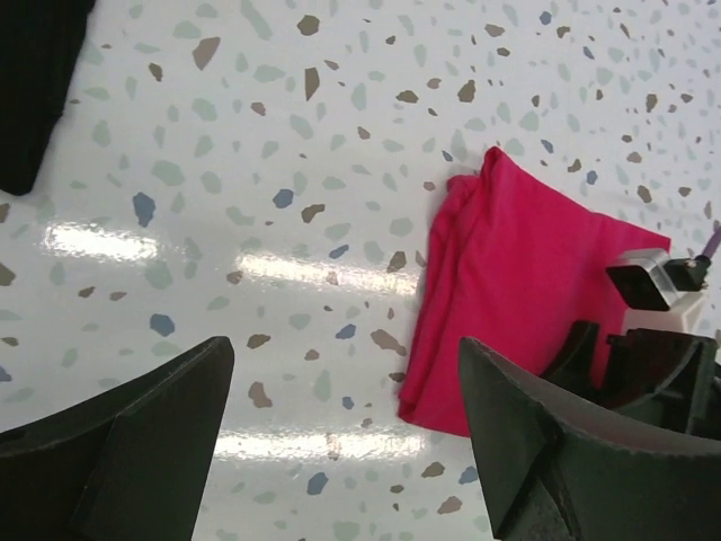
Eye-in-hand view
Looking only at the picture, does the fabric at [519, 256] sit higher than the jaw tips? yes
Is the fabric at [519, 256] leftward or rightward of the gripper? right
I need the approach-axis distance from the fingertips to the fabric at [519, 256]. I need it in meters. 0.154
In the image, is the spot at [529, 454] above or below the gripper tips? below
